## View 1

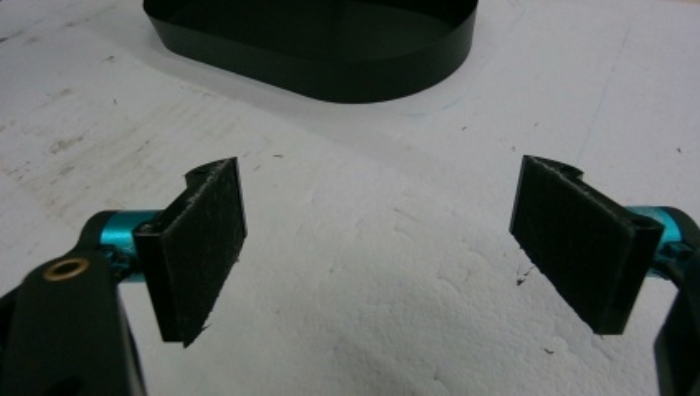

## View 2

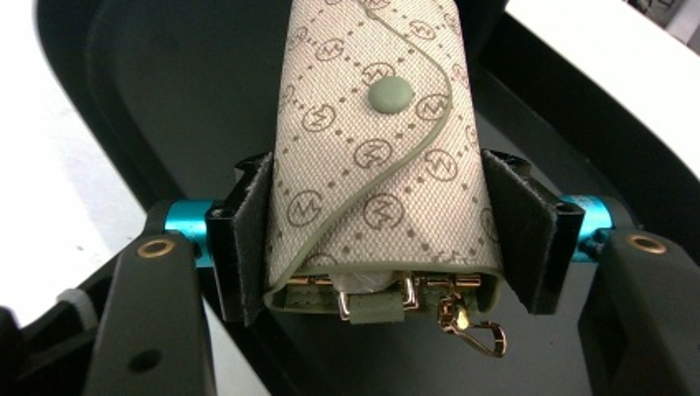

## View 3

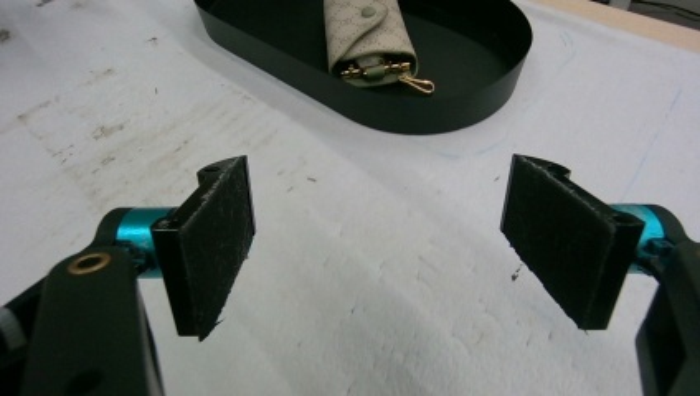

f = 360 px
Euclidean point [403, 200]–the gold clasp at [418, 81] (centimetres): 9.9
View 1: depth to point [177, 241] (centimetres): 7.2
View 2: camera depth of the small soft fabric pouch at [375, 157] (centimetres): 8.3
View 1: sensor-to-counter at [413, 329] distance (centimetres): 13.4
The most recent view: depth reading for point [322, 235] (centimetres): 19.0
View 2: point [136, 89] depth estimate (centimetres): 15.5
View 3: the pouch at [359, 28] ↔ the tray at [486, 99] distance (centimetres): 10.0
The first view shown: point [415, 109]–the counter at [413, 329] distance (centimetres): 13.3
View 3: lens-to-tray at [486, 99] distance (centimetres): 21.8
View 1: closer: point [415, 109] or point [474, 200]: point [474, 200]
